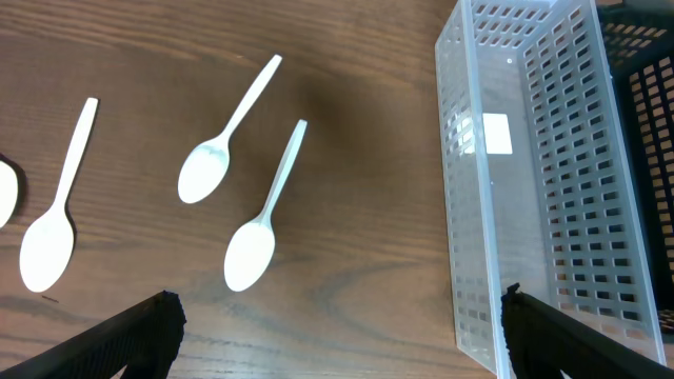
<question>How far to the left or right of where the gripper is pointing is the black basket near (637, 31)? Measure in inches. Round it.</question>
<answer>right: 12</answer>
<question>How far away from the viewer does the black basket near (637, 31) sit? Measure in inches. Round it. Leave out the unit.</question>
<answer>14</answer>
